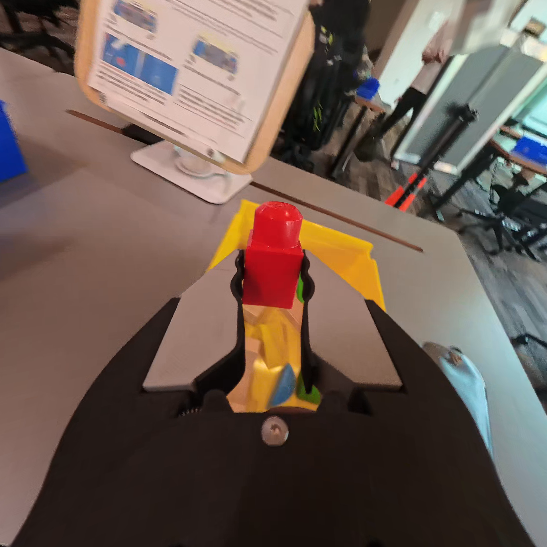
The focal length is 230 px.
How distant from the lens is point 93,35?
0.351 m

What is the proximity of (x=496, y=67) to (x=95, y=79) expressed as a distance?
0.867 m

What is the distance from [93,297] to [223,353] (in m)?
0.310

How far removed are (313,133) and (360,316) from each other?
1.867 metres

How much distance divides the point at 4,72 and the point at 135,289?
27.69 inches

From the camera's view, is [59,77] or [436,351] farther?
[59,77]

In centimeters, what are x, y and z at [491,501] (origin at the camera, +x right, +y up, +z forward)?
(4.1, -4.3, 4.3)

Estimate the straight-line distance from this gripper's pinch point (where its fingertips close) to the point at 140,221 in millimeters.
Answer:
336

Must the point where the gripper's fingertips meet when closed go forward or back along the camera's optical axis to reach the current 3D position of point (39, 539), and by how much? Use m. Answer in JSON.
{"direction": "back", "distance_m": 0.114}

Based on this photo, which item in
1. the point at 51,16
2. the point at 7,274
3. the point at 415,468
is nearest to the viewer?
the point at 415,468

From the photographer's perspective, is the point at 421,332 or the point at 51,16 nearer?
the point at 421,332

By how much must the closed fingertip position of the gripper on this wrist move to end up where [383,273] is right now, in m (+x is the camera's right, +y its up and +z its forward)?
(0.234, -0.015, 0.335)

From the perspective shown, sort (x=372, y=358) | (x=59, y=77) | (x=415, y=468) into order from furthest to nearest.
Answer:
(x=59, y=77) → (x=372, y=358) → (x=415, y=468)

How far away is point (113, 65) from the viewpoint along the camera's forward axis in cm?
35.8

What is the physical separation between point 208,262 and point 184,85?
0.896ft

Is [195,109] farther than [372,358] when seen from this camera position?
Yes

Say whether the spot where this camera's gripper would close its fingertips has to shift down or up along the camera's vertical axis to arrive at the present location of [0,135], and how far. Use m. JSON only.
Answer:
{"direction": "up", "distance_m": 0.182}

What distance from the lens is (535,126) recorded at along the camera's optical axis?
4726 mm

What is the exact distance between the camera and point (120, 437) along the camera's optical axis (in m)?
0.052

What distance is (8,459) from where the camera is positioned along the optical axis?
19.6cm

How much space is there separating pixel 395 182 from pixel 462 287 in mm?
2755

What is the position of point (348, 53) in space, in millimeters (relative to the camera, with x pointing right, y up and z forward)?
(435, 1277, 1335)

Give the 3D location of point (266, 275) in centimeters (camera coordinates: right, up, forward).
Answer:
(-0.4, -0.1, 13.1)

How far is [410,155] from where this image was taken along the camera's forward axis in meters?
0.715

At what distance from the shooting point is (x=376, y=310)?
0.290 ft

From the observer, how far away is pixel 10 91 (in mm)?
502

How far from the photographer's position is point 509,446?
1.080ft
